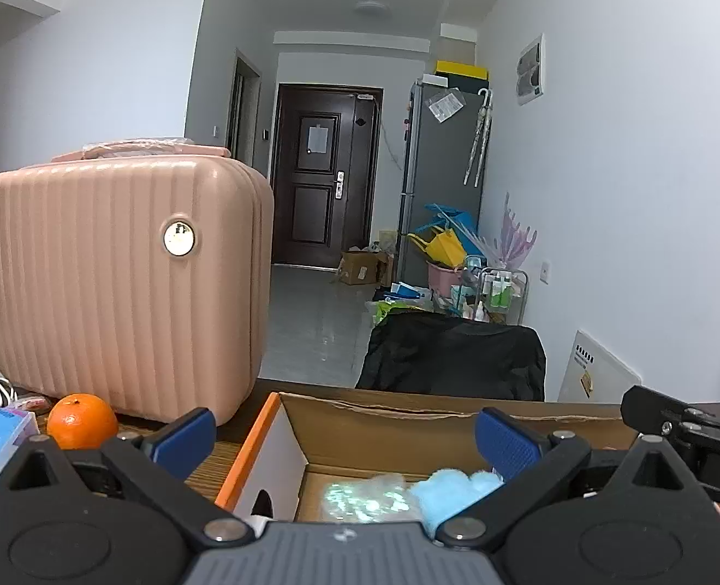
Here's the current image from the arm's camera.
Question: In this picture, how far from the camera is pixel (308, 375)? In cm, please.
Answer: I'd estimate 222.4 centimetres.

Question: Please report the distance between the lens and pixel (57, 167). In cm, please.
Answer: The depth is 26.1 centimetres.

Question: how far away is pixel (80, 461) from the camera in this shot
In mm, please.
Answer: It's 75 millimetres away.

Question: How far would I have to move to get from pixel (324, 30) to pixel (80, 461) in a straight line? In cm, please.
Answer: approx 458.4 centimetres

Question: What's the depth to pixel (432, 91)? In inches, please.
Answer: Around 100.6 inches.

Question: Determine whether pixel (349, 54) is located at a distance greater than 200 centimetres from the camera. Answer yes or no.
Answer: yes

